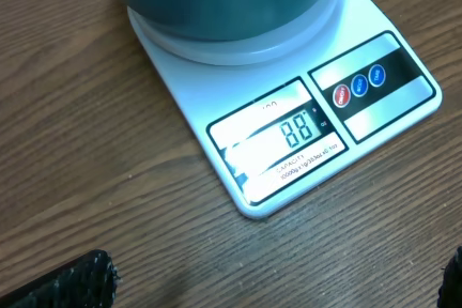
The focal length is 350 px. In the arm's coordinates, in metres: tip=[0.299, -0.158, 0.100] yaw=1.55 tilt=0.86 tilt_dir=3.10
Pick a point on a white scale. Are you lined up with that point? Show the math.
White scale: pixel (298, 95)
Where the gripper would land, going straight down: (276, 284)
Gap right in the picture: about 0.011 m
Gap up in the picture: about 0.108 m
Picture right, in the arm's axes = (cos(yaw), sin(yaw)) = (cos(1.55), sin(1.55)) = (0.021, 1.000)
Picture up, in the arm's axes = (-sin(yaw), cos(yaw)) = (-1.000, 0.021)
Move = gap right * picture right + gap up * picture up = 0.011 * (0.021, 1.000) + 0.108 * (-1.000, 0.021) = (-0.108, 0.013) m
Target = tip + move = (0.299, -0.158) + (-0.108, 0.013) = (0.191, -0.145) m
Length of the move = sqrt((-0.108)^2 + 0.013^2) = 0.109 m
Lined up (within 0.02 m)? 0.109 >= 0.02, so no
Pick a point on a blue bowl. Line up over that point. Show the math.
Blue bowl: pixel (230, 9)
Where the gripper would land, going straight down: (276, 284)
Gap right in the picture: about -0.024 m
Gap up in the picture: about 0.116 m
Picture right, in the arm's axes = (cos(yaw), sin(yaw)) = (cos(1.55), sin(1.55)) = (0.021, 1.000)
Picture up, in the arm's axes = (-sin(yaw), cos(yaw)) = (-1.000, 0.021)
Move = gap right * picture right + gap up * picture up = -0.024 * (0.021, 1.000) + 0.116 * (-1.000, 0.021) = (-0.117, -0.022) m
Target = tip + move = (0.299, -0.158) + (-0.117, -0.022) = (0.182, -0.180) m
Length of the move = sqrt((-0.117)^2 + (-0.022)^2) = 0.119 m
Lined up already (within 0.02 m)? 0.119 >= 0.02, so no
